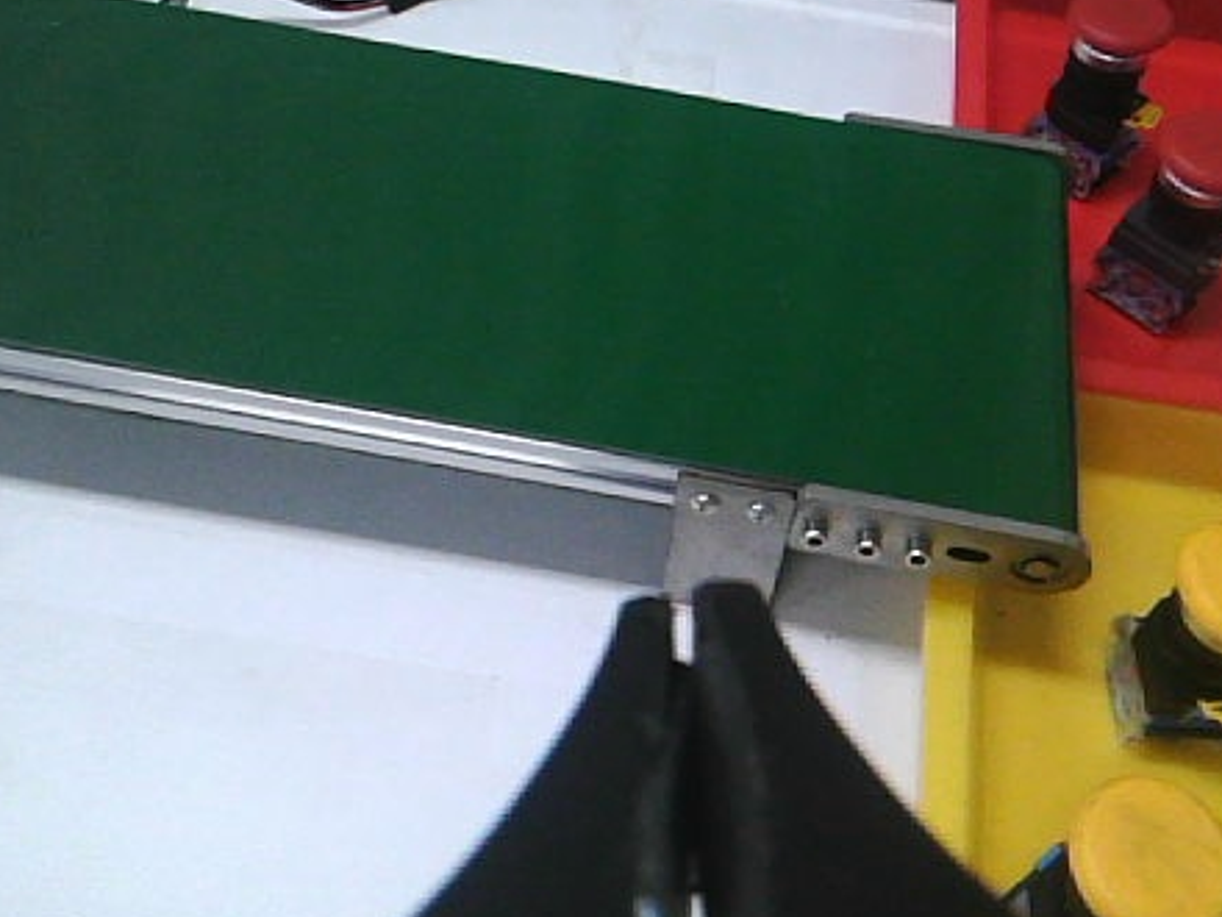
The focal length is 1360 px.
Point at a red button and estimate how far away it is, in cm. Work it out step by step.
Position in the image: (1120, 20)
Edge pixels: (1067, 20), (1173, 20)
Size in pixels = 1173 − 1067 = 106 px
Actual size ≈ 3.7 cm
Distance = focal length × actual size / size in pixels = 1360 × 3.7 / 106 = 47.5 cm
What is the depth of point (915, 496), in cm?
37.2
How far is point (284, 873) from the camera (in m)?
0.366
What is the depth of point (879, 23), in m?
0.614
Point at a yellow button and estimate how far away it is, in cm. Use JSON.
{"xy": [1151, 857], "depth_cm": 30.8}
